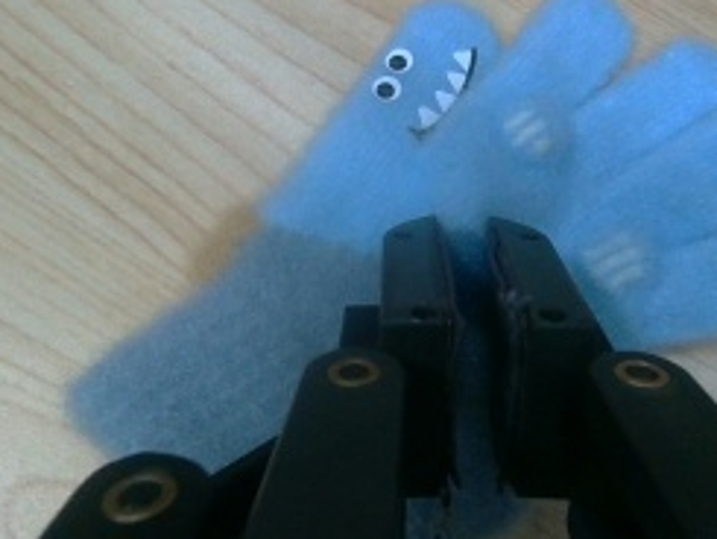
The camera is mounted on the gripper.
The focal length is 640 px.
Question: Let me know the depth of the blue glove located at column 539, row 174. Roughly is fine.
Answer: 103 millimeters

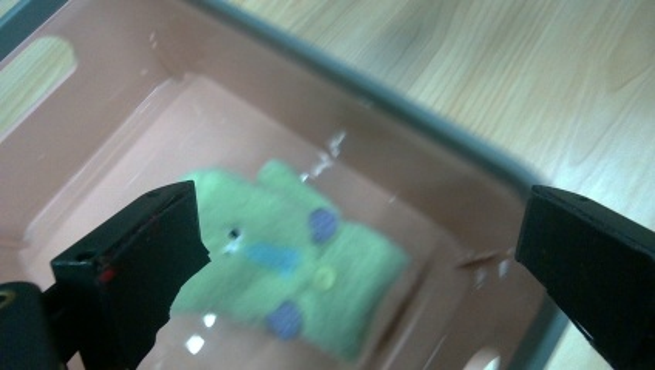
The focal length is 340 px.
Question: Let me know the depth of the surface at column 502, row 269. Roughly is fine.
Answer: 145 millimeters

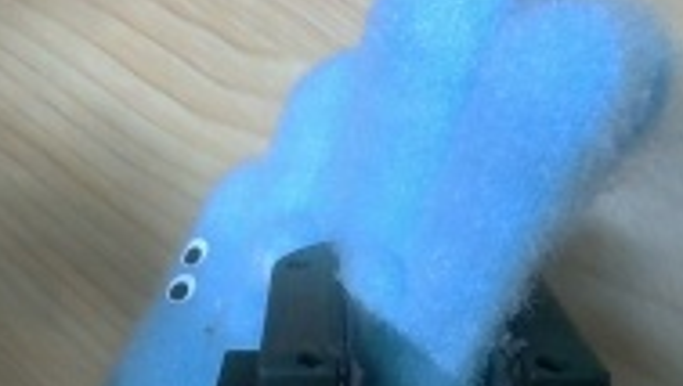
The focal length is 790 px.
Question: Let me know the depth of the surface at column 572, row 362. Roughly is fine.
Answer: 73 millimeters

